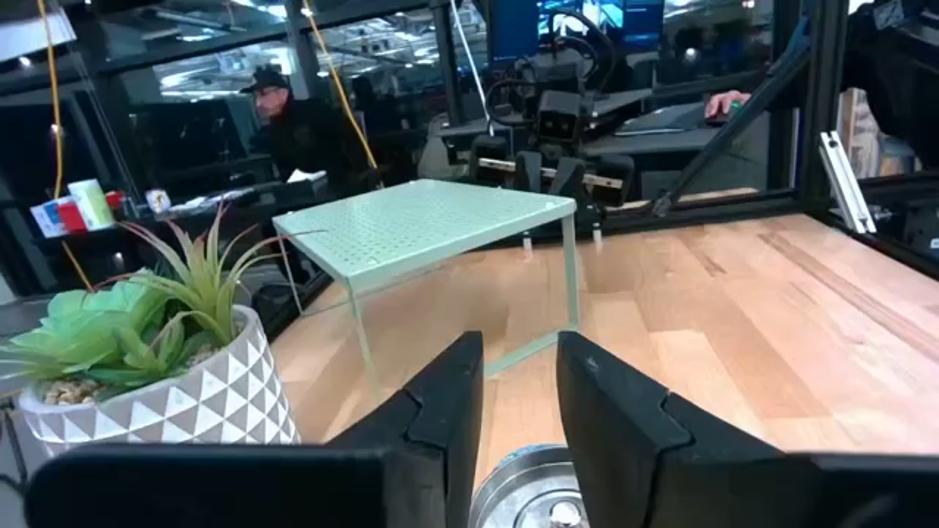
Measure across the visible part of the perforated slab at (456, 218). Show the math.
True size ≈ 22.7 cm
Edge pixels: (309, 256), (546, 195)
Size in the image = sqrt((546 - 309)^2 + (256 - 195)^2) = 245 px
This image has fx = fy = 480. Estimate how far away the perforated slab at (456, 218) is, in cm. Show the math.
Distance from the camera = focal length * true size / size in the image = 480 * 22.7 / 245 = 44.5 cm
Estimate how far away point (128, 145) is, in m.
2.94
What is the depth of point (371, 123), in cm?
282.4
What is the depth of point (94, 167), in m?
2.92
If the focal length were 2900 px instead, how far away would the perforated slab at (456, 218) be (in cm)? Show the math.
Distance from the camera = focal length * true size / size in the image = 2900 * 22.7 / 245 = 268.7 cm
